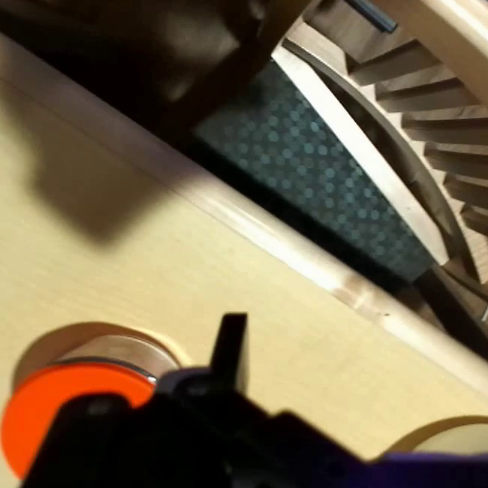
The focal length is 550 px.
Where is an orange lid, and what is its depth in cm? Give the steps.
Location: (56, 384)
Endpoints: (1, 442), (123, 367)
Span in pixels = √((123 − 1)² + (442 − 367)²) = 143 px
Actual span ≈ 11.9 cm
Distance = focal length × actual span / span in pixels = 550 × 11.9 / 143 = 45.8 cm
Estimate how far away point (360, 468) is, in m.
0.086
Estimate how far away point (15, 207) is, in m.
0.472
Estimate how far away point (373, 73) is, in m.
0.581
